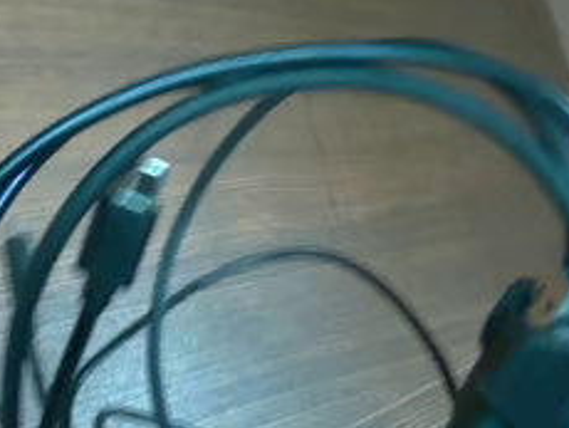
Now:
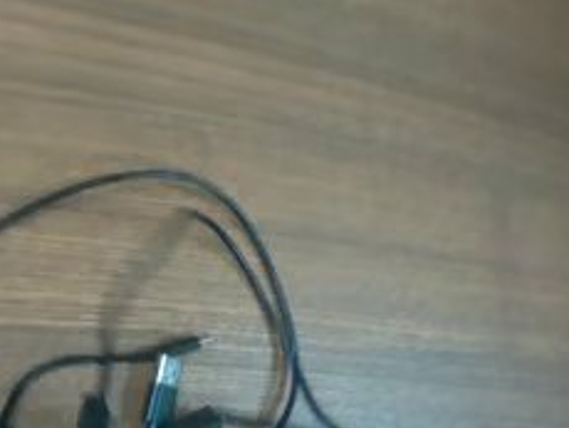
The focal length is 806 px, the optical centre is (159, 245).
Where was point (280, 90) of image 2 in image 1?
out of view
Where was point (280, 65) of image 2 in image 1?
out of view
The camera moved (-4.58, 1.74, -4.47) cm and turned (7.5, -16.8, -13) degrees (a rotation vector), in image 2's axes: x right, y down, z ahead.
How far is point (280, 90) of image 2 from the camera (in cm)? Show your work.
Same point in image 1: out of view, so can't triangulate
Depth by eye ≈ 43.1 cm
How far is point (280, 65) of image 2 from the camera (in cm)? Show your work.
Same point in image 1: out of view, so can't triangulate
Depth by eye ≈ 43.5 cm
